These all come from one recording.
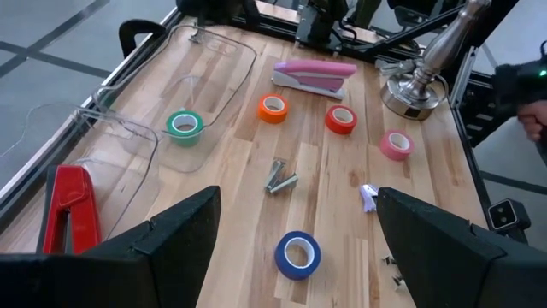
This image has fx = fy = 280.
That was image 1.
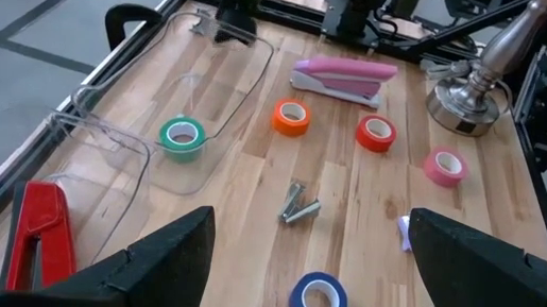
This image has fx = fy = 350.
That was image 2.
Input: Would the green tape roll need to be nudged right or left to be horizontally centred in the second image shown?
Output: right
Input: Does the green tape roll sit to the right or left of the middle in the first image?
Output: left
